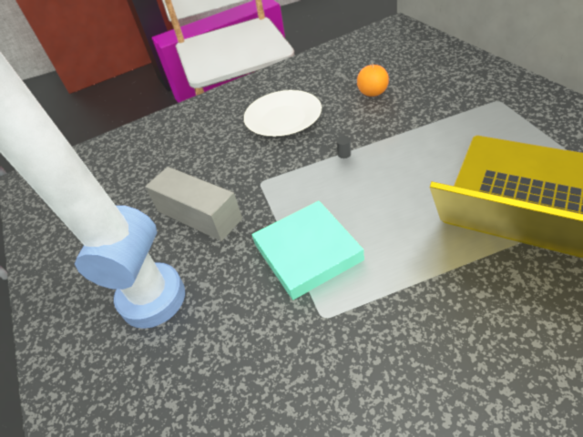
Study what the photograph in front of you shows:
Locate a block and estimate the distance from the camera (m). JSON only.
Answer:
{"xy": [195, 202], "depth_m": 0.758}

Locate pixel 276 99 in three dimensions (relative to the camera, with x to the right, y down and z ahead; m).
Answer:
(-0.036, -0.282, 1.048)

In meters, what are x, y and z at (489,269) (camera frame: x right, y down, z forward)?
(0.298, 0.077, 0.665)

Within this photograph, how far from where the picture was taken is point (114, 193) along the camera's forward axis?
0.916 metres

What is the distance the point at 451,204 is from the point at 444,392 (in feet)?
0.793

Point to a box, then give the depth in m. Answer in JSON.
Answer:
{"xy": [308, 248], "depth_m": 0.704}

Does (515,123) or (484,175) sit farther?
(515,123)

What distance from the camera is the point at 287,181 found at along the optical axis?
864 mm

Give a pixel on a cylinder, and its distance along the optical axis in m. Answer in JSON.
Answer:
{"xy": [343, 147], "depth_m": 0.865}

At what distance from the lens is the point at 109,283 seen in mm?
609

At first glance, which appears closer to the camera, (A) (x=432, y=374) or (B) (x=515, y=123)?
(A) (x=432, y=374)

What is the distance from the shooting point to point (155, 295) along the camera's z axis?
669 mm

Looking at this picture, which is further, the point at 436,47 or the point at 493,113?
the point at 436,47

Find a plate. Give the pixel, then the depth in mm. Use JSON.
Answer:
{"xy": [282, 113], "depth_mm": 1020}

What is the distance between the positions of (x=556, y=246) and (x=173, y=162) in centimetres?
73.3

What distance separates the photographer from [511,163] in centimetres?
79.3

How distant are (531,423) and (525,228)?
0.241 metres

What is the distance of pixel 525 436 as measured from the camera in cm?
50.9

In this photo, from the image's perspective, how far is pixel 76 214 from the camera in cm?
52.8

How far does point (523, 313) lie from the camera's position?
0.610 m

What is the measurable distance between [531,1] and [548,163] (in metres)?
0.387
